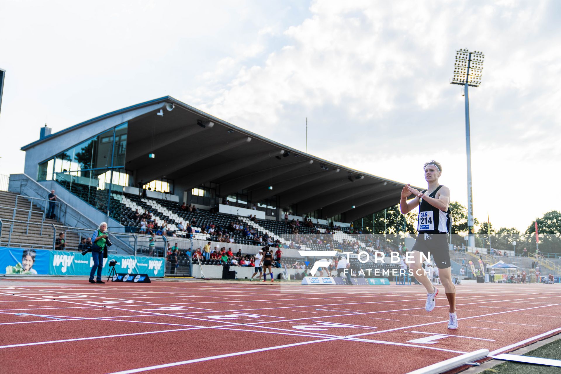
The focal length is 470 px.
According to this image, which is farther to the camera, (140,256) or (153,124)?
(153,124)

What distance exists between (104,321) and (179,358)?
2.48m

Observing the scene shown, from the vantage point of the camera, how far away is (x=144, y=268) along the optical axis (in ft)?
71.5

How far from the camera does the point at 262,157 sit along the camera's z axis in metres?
39.7

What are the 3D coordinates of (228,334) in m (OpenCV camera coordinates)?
(-0.54, 1.52, 4.81)

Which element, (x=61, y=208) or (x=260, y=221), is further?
(x=260, y=221)

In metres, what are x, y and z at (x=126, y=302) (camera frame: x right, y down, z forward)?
(-2.75, 2.07, 8.37)

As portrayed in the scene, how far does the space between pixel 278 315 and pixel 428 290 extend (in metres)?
2.19

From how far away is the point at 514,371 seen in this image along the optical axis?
11.0 feet

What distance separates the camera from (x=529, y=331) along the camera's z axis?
5852 millimetres

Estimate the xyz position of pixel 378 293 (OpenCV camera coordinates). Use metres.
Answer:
(3.36, 3.64, 15.99)

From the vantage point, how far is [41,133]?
34375 mm

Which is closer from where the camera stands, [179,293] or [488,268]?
[179,293]

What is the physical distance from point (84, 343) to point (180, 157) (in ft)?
115

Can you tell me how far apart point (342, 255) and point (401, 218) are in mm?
45260

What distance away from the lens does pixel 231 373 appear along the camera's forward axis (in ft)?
10.2

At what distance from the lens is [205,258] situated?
26.6 metres

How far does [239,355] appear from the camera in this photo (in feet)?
12.2

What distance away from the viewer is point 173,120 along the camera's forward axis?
30953 millimetres

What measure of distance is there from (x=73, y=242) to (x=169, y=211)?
1586 cm

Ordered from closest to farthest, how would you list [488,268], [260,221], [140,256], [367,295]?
1. [367,295]
2. [140,256]
3. [488,268]
4. [260,221]

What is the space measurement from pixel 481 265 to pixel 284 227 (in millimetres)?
19496

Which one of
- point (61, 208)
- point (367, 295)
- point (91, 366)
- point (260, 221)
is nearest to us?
point (91, 366)
